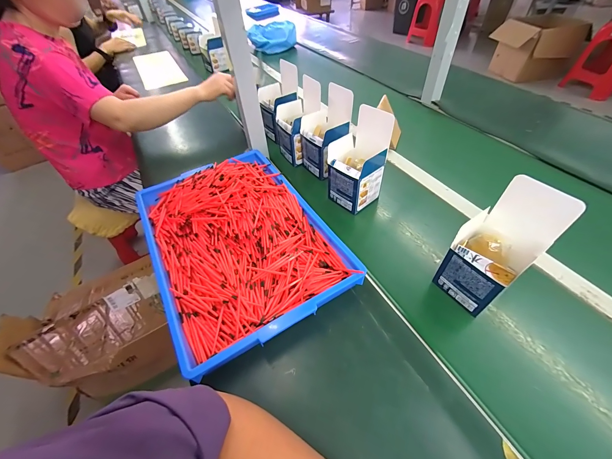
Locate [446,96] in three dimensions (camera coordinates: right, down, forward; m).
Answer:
(0.436, -0.414, 0.842)

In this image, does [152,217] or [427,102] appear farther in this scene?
[427,102]

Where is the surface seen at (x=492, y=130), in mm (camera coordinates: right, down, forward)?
(529, -282, 766)

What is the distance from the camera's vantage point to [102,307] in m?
0.771

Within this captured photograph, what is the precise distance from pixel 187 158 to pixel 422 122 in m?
0.723

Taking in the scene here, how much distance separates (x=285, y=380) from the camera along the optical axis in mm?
373

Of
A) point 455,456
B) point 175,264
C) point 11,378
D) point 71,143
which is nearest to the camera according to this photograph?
point 455,456

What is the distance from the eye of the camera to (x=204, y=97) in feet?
2.552

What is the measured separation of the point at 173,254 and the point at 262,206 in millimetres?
179

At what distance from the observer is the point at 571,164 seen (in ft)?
2.118

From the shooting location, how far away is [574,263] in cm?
82.9

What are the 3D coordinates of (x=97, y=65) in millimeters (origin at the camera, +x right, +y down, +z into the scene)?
(-1167, -917, 1500)

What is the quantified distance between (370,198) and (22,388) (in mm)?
1022

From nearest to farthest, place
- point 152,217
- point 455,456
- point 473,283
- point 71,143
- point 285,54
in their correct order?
point 455,456, point 473,283, point 152,217, point 71,143, point 285,54

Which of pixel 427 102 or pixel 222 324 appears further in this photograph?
pixel 427 102

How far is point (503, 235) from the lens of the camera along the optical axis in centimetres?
39.4

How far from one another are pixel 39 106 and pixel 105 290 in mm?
602

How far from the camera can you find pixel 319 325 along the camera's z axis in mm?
410

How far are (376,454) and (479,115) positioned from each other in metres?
0.873

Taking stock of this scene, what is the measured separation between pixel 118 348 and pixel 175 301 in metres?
0.599

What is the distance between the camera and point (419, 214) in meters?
1.022

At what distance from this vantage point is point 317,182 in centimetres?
66.5

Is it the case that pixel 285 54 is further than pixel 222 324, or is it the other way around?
pixel 285 54
